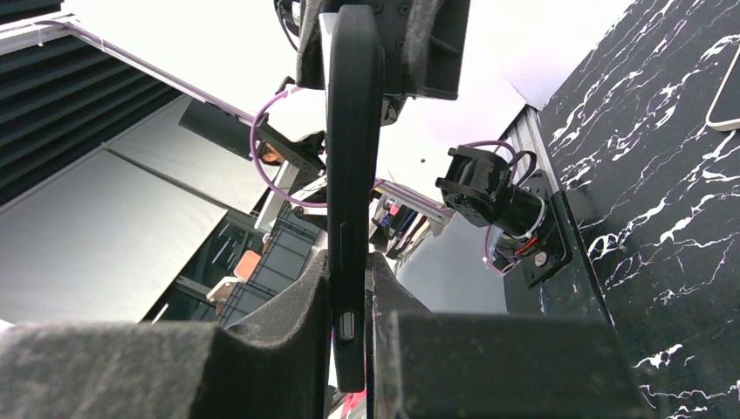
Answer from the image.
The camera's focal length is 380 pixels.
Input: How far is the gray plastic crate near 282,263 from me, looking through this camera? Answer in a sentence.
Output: I'd say 271.4 cm.
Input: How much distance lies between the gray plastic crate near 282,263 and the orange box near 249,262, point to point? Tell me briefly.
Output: Looks like 22.9 cm.
